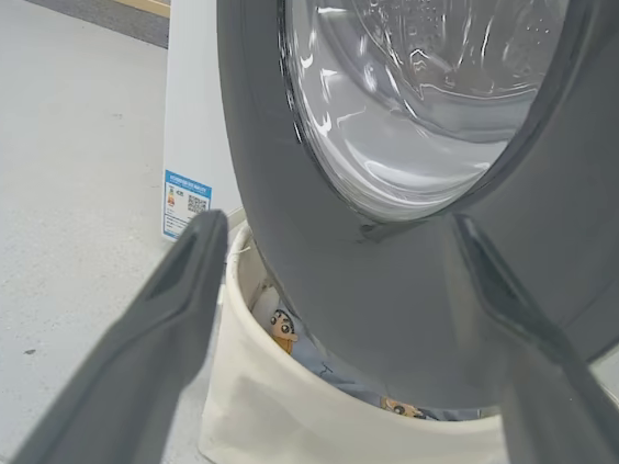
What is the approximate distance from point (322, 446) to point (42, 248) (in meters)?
0.473

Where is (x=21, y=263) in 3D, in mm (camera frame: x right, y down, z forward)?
(-361, 39, 707)

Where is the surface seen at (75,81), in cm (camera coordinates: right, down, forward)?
(-47.3, -30.3, 108.9)

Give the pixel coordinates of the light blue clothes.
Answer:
[282,324]

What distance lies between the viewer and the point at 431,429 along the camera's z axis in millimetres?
400

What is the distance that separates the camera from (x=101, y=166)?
35.05 inches

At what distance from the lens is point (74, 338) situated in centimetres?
64.0

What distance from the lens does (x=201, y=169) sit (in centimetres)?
65.9

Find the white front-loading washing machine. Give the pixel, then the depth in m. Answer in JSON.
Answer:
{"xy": [195, 7], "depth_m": 0.539}

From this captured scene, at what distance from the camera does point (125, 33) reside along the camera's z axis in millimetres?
1323

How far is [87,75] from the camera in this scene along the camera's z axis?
1.123 metres

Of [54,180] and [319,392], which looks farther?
[54,180]

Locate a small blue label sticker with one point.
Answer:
[186,202]

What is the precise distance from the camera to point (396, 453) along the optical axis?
436 mm

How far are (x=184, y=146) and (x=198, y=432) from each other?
31.5cm

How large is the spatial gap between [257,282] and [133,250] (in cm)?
29.4

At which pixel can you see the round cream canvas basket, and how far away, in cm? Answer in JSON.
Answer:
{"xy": [311, 446], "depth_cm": 47.8}

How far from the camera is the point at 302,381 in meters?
0.414

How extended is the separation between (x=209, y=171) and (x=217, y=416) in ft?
0.924

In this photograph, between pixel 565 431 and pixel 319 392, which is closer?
pixel 565 431

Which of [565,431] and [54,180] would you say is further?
[54,180]
